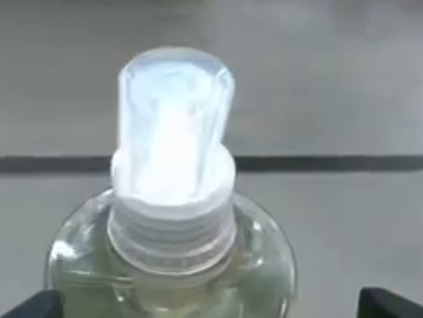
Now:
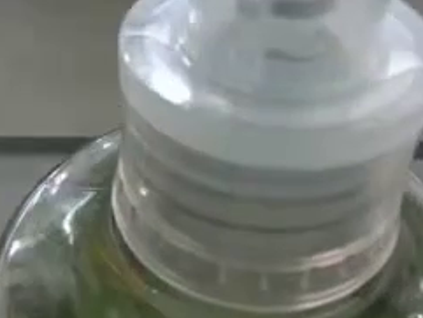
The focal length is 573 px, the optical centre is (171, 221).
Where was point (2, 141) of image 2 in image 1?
out of view
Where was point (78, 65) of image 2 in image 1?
[2, 88]
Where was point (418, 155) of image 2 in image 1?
[327, 168]
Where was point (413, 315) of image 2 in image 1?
moved
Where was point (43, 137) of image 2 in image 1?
out of view
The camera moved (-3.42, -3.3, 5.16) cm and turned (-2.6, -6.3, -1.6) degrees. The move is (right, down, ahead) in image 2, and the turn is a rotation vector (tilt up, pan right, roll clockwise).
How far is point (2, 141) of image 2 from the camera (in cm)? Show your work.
Match in image 1: out of view, so can't triangulate
Depth ≈ 172.8 cm
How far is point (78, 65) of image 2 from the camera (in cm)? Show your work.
Match in image 1: (2, 88)
Lens distortion: small
With the camera's turn undone = (2, 88) rotated by (2.6, 6.3, 1.6) degrees = (71, 60)
Parallax in x = 71 - 78 = -7 px, too small to triangulate
Depth ≈ 194.9 cm
